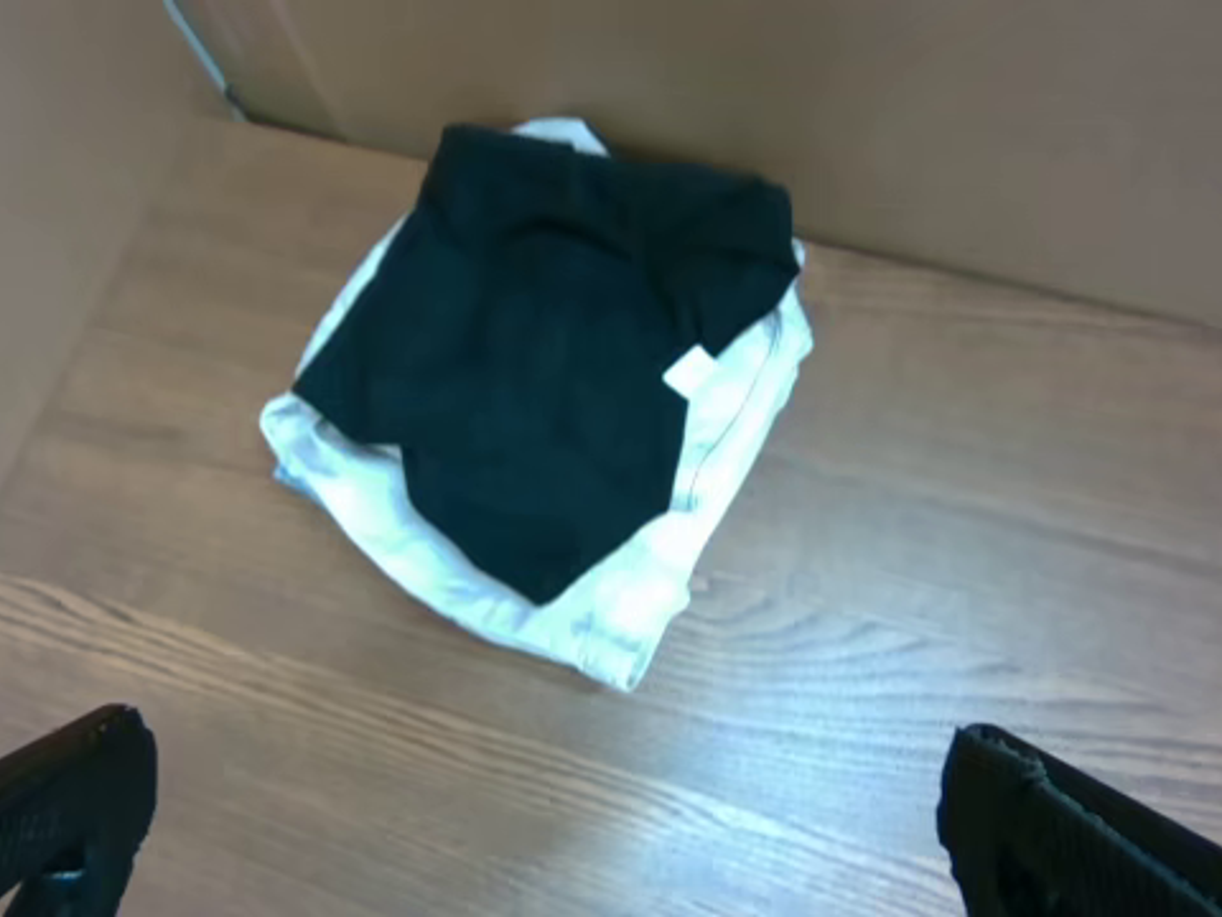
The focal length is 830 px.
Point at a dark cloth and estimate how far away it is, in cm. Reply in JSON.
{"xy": [576, 263], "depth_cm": 47.8}
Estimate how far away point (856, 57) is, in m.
0.422
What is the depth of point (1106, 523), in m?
0.509
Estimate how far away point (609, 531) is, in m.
0.435
